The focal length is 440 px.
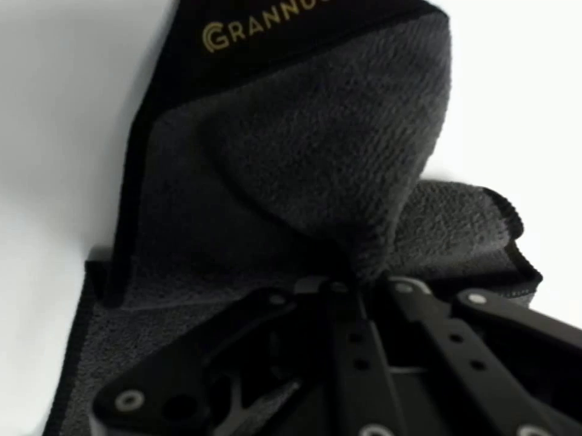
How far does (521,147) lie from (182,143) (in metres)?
0.151

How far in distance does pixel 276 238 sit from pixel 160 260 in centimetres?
4.4

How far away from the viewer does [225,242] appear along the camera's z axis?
15.9cm

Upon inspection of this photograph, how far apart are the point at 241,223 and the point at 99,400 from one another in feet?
0.275

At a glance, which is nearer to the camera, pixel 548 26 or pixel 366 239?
pixel 366 239

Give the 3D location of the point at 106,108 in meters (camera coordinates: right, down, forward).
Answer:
(-0.073, -0.043, 0.171)

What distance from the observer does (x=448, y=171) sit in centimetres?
20.4

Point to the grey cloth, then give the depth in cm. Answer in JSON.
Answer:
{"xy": [331, 151], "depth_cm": 14.0}

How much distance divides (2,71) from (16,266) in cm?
7.6

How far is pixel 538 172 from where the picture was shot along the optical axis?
212 millimetres

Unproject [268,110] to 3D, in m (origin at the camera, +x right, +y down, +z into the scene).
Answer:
(-0.008, -0.036, 0.147)

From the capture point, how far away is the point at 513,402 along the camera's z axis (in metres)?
0.078

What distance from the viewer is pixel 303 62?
5.71 inches

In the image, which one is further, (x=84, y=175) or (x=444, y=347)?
(x=84, y=175)

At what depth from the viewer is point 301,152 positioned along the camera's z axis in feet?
0.470

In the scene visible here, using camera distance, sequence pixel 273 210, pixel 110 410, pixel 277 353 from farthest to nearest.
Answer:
1. pixel 273 210
2. pixel 277 353
3. pixel 110 410

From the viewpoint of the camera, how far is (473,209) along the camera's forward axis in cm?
19.3

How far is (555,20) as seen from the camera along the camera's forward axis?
0.660 feet
